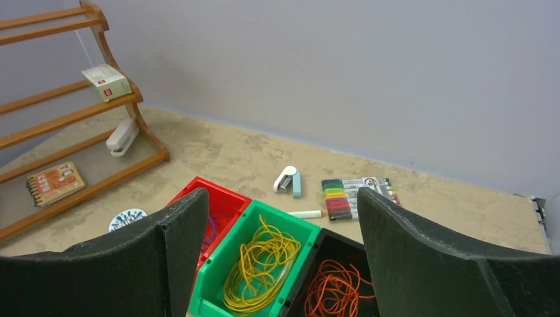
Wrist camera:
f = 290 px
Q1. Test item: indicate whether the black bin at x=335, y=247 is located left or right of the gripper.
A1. right

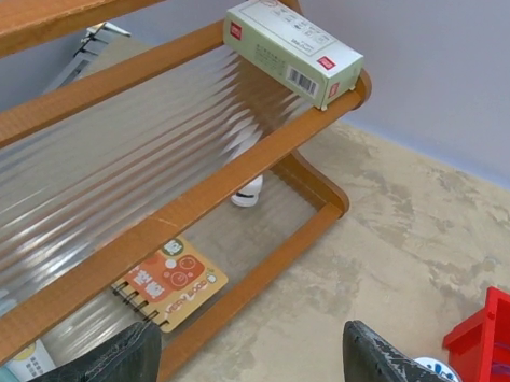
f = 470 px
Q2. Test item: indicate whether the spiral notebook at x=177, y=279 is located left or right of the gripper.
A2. left

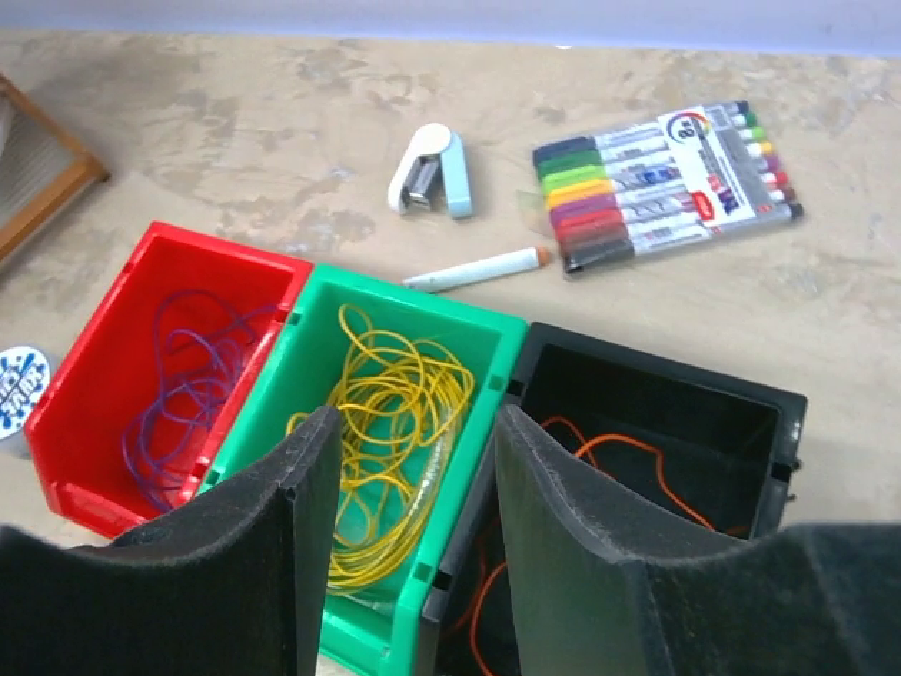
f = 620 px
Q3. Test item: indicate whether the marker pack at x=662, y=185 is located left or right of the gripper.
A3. right

